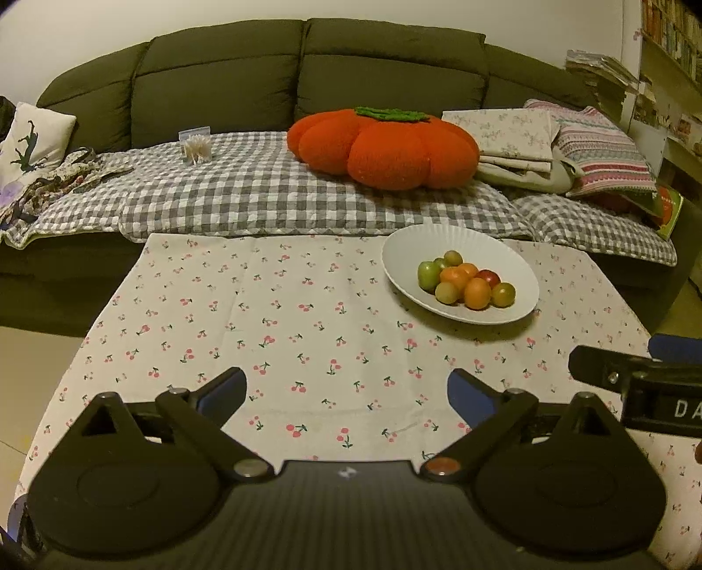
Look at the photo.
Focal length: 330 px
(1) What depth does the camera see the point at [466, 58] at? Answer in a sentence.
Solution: The camera is separated from the point at [466, 58] by 31.1 inches.
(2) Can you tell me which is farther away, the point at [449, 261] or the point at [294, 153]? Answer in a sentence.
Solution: Between the point at [449, 261] and the point at [294, 153], the greater distance from the camera belongs to the point at [294, 153].
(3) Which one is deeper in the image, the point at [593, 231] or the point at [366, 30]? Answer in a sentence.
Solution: Between the point at [366, 30] and the point at [593, 231], the more distant from the lens is the point at [366, 30].
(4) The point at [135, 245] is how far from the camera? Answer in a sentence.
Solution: The camera is separated from the point at [135, 245] by 18.9 inches.
